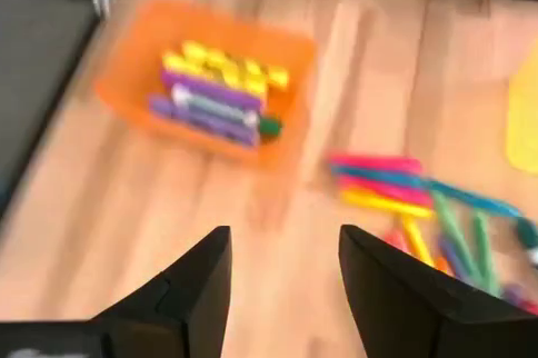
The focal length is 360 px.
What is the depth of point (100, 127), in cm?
39.0
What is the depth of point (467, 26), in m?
0.406
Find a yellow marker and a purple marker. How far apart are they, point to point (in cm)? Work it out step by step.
Yellow marker: pixel (360, 197), depth ~ 34.0 cm
Purple marker: pixel (236, 98), depth ~ 37.3 cm
Difference in the image plane ~ 15.6 cm
Depth difference = 37.3 - 34.0 = 3.3 cm
Total distance = sqrt(difference in the image plane**2 + depth difference**2) = sqrt(15.6**2 + 3.3**2) = 15.9 cm
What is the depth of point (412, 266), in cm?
7.8
